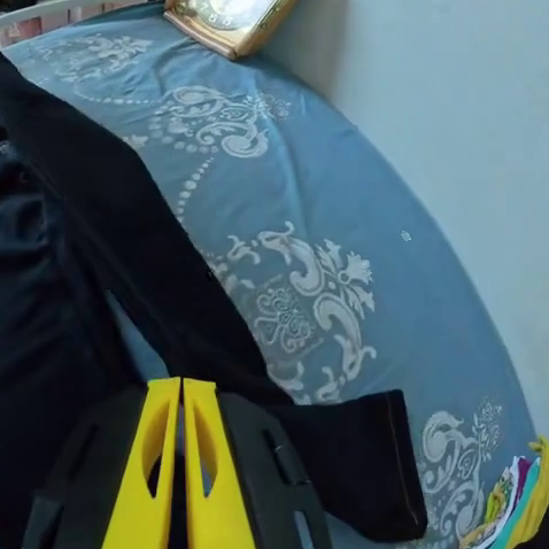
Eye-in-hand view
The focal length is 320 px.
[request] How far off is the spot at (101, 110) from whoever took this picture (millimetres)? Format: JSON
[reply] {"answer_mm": 569}
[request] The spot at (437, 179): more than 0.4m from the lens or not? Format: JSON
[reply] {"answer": true}
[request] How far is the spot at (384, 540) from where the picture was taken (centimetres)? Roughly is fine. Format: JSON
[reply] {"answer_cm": 36}
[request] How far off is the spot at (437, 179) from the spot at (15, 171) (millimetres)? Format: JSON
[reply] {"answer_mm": 805}
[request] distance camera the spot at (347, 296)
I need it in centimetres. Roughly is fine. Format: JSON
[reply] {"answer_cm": 53}
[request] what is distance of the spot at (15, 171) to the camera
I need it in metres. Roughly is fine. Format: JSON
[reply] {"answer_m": 0.41}
